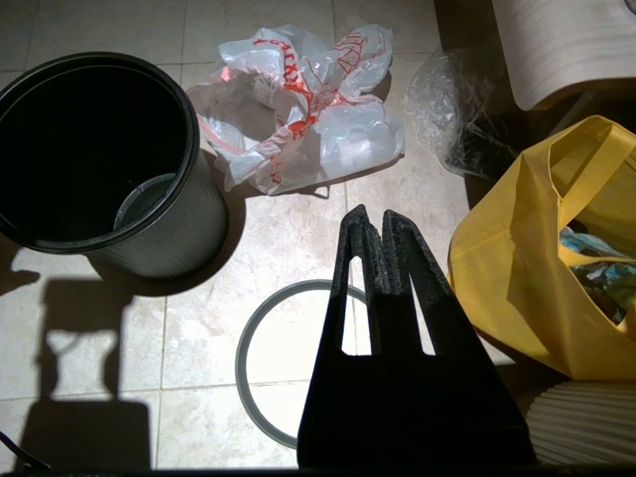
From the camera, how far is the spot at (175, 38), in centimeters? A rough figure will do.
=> 86 centimeters.
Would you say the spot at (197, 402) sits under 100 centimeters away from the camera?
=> Yes.
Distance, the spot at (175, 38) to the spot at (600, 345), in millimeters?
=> 879 millimeters.
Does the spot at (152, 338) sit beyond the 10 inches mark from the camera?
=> Yes.
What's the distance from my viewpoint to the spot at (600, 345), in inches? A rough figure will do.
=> 15 inches.
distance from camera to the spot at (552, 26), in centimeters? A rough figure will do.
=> 37 centimeters.
